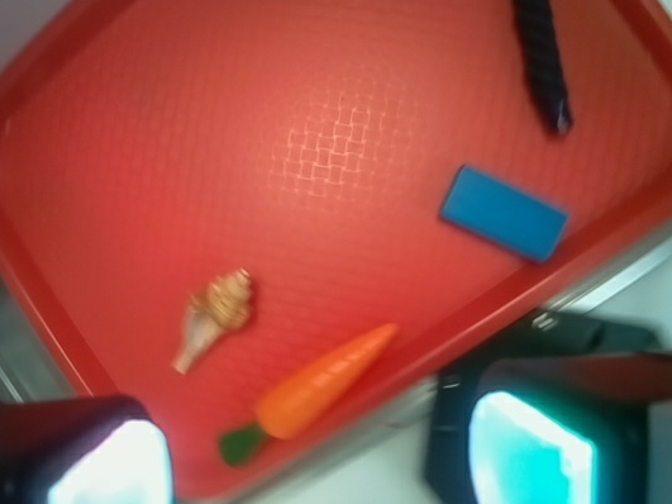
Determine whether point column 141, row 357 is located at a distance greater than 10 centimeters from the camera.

Yes.

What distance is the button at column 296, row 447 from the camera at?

There isn't a button in this view.

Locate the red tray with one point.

column 319, row 119

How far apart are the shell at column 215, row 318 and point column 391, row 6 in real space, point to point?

20.1 centimeters.

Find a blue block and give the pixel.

column 504, row 213

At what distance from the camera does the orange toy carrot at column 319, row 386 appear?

22.2 centimeters.

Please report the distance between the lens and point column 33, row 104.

26.2 centimeters.

